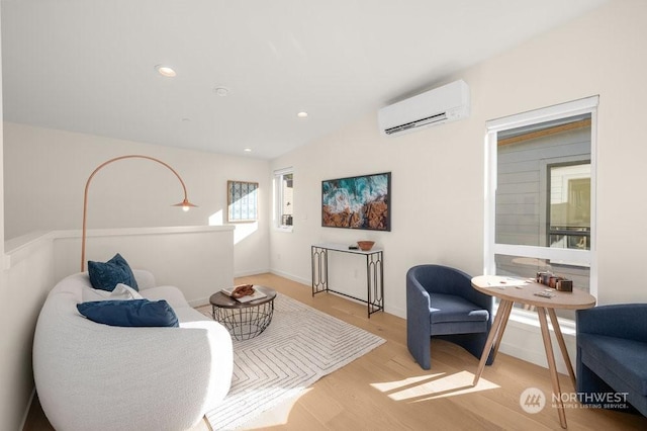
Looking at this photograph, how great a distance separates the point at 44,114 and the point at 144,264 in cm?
209

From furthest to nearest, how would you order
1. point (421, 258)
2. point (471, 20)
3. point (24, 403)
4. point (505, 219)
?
1. point (421, 258)
2. point (505, 219)
3. point (471, 20)
4. point (24, 403)

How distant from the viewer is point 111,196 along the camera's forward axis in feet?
12.9

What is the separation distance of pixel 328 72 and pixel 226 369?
2.58m

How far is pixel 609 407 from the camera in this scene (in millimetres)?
1710

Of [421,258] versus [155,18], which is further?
[421,258]

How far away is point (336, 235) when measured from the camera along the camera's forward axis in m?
4.07

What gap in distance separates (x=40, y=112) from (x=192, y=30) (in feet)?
8.42

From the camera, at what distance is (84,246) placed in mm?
2730

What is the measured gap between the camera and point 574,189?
2.19 m

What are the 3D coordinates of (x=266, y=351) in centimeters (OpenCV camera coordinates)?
(-53, 125, 244)

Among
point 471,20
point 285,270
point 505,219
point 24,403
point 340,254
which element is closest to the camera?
point 24,403

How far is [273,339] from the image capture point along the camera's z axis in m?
2.67

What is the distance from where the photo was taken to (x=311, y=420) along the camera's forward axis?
1.67 m

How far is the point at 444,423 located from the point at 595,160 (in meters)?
2.20

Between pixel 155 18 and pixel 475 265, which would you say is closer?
pixel 155 18

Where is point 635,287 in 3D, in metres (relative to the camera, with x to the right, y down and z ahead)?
(2.15, 0.50, 1.83)

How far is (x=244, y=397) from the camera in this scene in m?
1.86

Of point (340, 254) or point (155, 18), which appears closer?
point (155, 18)

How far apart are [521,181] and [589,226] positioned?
0.61 metres

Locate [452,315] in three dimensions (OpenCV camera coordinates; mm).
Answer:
(1048, 809, 2152)

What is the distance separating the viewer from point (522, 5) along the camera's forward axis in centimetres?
188

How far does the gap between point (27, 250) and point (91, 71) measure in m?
1.71
